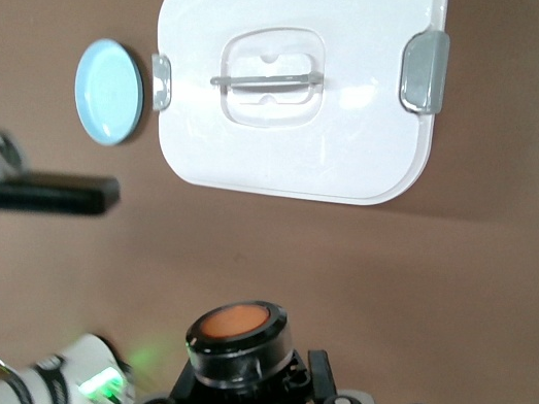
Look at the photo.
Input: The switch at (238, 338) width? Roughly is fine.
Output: 3 cm
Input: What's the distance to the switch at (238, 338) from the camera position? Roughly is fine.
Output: 12 cm
